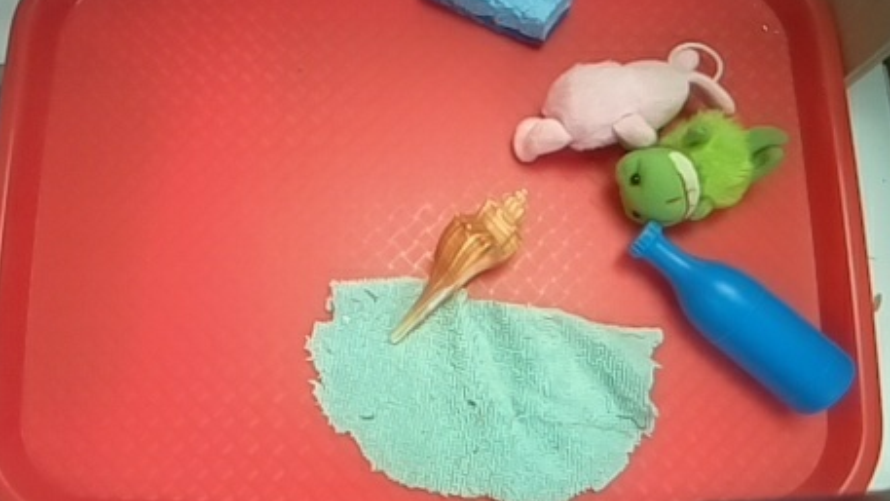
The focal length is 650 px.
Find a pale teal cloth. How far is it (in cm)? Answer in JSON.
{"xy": [495, 390], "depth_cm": 29.3}
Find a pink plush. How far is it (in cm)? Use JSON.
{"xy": [610, 104], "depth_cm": 27.6}
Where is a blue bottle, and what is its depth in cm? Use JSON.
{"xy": [744, 320], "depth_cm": 27.3}
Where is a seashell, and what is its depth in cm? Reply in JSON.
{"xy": [470, 250], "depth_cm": 27.6}
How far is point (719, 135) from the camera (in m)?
0.273
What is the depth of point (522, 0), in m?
0.298
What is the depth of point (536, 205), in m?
0.304
